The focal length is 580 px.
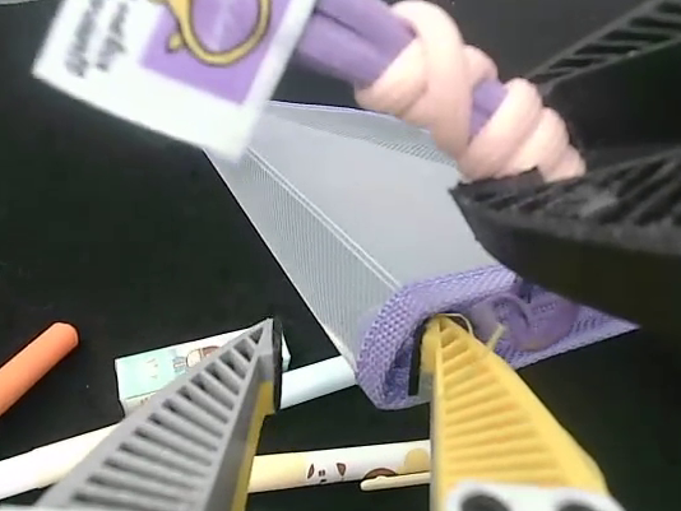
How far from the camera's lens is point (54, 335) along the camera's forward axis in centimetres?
22.6

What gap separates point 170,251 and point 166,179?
0.055 m

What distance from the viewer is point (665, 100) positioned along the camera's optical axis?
89 millimetres

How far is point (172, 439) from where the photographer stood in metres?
0.092

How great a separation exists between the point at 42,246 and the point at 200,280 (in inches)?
3.10

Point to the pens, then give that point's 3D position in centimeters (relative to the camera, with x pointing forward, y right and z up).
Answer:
(328, 461), at (20.7, -0.4, -7.3)

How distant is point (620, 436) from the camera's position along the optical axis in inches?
9.35

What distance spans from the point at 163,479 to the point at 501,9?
0.484 metres

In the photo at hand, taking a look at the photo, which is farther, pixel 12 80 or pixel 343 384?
pixel 12 80

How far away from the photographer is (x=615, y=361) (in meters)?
0.260

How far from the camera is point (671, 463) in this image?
230 millimetres

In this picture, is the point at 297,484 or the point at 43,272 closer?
the point at 297,484

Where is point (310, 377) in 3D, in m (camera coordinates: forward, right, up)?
(0.223, -0.011, -0.047)

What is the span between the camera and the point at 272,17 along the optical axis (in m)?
0.079

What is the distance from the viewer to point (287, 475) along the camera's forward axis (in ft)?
0.660

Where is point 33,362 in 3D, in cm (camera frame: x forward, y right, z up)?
(21.3, -11.1, -3.9)

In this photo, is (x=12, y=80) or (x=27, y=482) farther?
(x=12, y=80)

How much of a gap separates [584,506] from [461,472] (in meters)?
0.017
